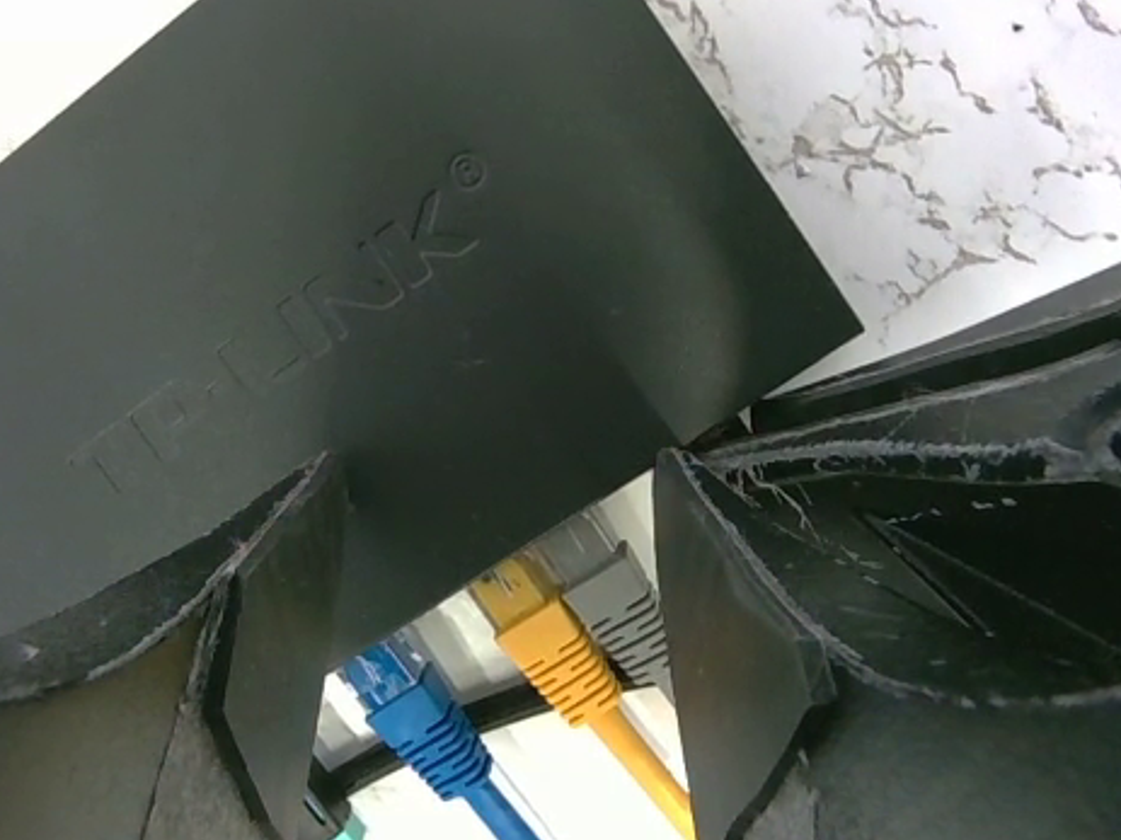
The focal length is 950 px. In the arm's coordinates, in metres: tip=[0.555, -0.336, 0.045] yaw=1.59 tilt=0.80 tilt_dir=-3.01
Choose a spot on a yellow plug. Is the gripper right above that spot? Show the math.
Yellow plug: at (516, 594)
Spot straight below the gripper: (494, 468)
Gap right in the picture ≈ 0.002 m
Gap up in the picture ≈ -0.025 m
Picture right, in the arm's axes = (cos(yaw), sin(yaw)) = (cos(1.59), sin(1.59)) = (-0.019, 1.000)
Picture up, in the arm's axes = (-sin(yaw), cos(yaw)) = (-1.000, -0.019)
Move = gap right × picture right + gap up × picture up = 0.002 × (-0.019, 1.000) + (-0.025) × (-1.000, -0.019) = (0.025, 0.002) m
Target = tip + move = (0.555, -0.336) + (0.025, 0.002) = (0.580, -0.334) m
Length of the move = √(0.025² + 0.002²) = 0.025 m
Lined up (within 0.02 m)? 0.025 ≥ 0.02, so no
